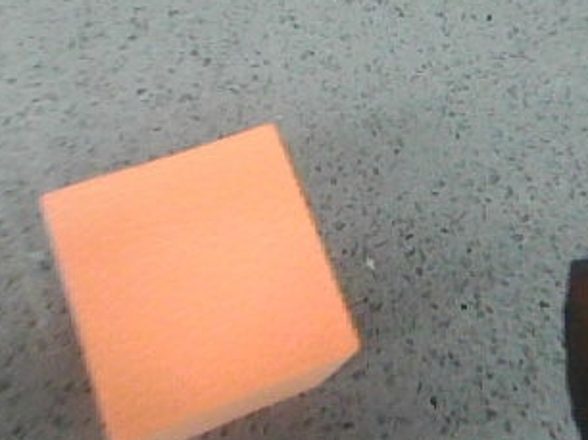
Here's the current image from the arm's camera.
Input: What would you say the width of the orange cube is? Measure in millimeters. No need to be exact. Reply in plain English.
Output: Somewhere near 59 mm.
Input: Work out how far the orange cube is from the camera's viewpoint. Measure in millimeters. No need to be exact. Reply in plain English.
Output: Somewhere near 216 mm.
